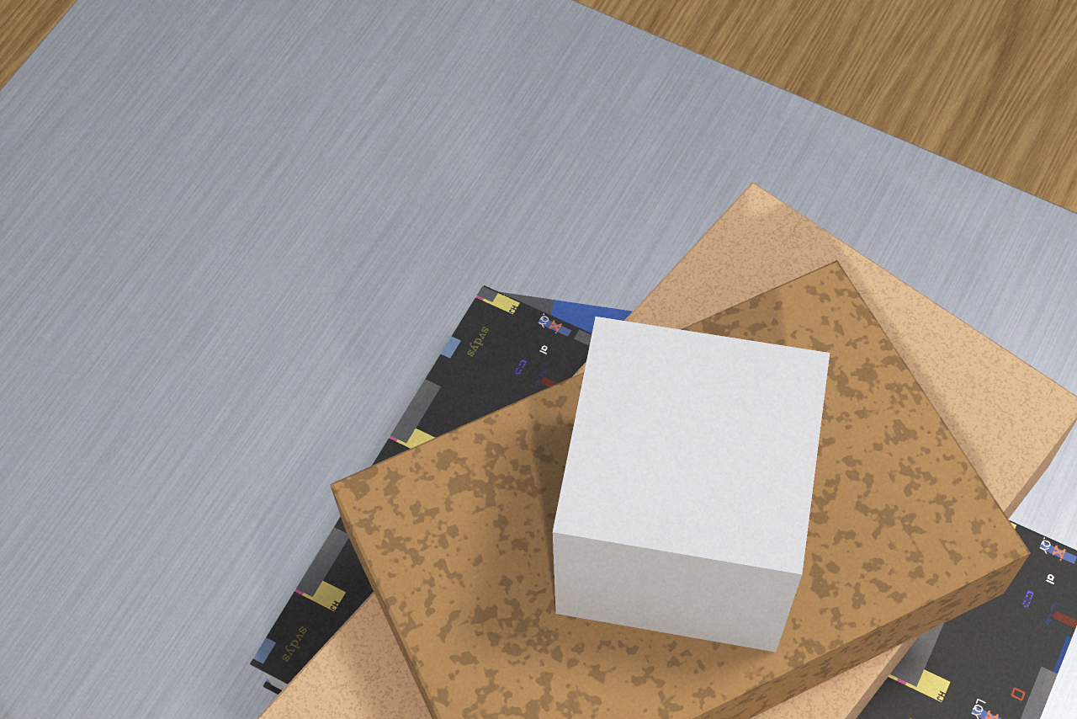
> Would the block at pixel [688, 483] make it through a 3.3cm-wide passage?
no
